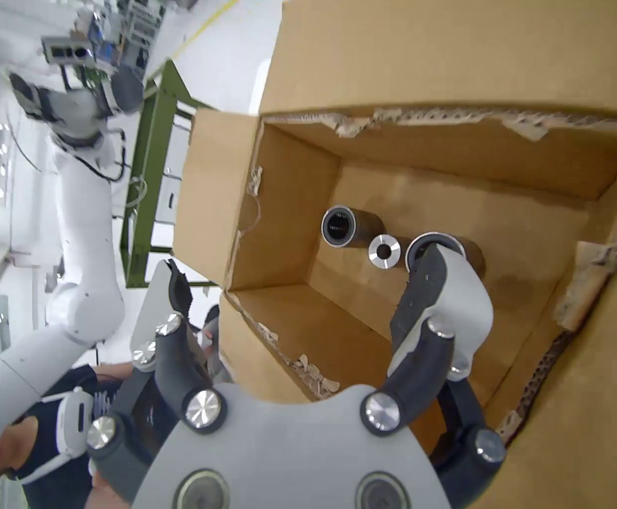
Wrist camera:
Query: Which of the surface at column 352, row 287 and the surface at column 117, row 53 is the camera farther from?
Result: surface at column 117, row 53
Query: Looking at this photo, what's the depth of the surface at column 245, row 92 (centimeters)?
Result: 167.8
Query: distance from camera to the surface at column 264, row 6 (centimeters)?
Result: 153.3
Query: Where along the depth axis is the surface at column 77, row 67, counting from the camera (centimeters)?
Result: 29.3
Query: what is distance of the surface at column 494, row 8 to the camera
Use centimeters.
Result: 10.4
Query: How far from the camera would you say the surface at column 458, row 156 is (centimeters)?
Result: 19.3
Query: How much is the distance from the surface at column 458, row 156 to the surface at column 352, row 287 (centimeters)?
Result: 22.0
